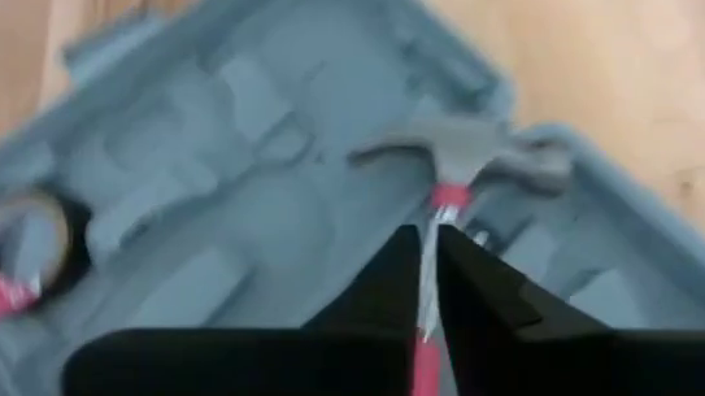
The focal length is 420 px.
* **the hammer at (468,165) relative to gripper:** right by 2 cm, up by 0 cm, forward by 4 cm
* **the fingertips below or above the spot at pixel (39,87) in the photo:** below
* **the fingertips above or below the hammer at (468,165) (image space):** below
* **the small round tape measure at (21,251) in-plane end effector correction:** left by 15 cm, down by 3 cm
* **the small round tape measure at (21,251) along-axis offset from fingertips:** 4 cm
